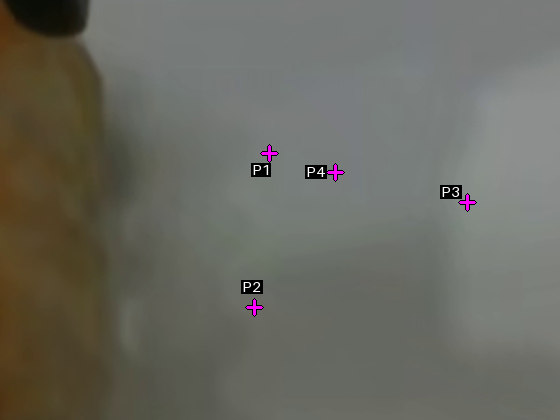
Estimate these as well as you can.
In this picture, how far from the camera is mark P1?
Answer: approx. 18.9 cm
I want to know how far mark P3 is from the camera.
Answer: approx. 18.4 cm
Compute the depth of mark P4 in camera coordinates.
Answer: approx. 18.7 cm
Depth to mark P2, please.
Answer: approx. 18.6 cm
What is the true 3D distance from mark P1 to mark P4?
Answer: approx. 1.1 cm
